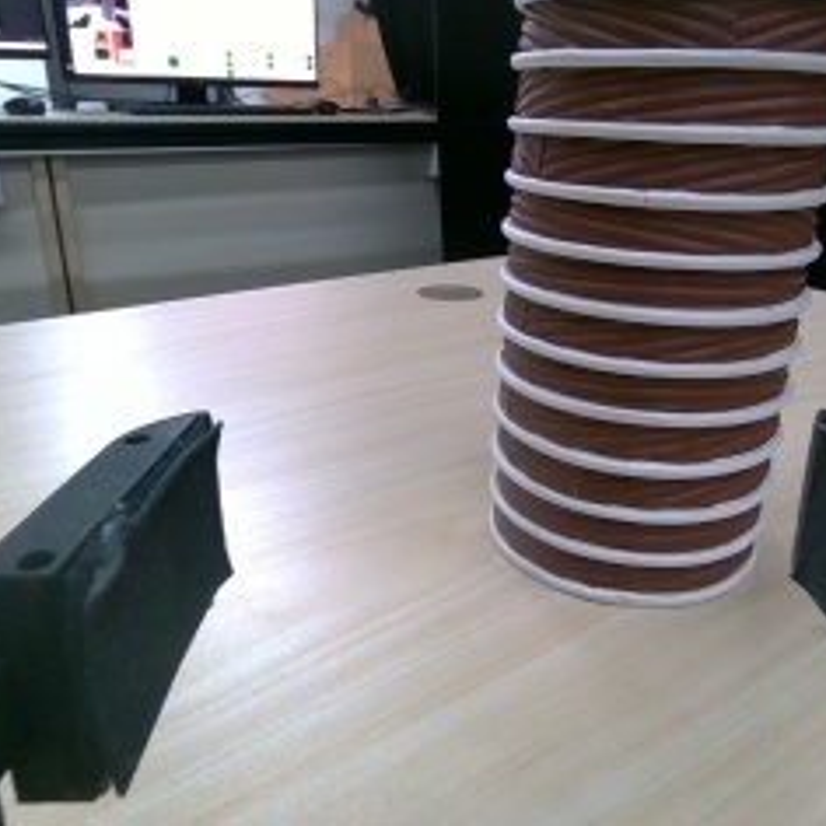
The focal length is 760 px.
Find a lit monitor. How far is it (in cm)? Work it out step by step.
Pixel: (187, 29)
Opposite edges: (68, 35), (316, 35)
Span in the image = 316 − 68 = 248 px
Actual span ≈ 55.0 cm
Distance = focal length × actual span / span in the image = 760 × 55.0 / 248 = 168.5 cm
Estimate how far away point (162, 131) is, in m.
1.432
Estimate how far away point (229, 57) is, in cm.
175.4
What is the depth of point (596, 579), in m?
0.218
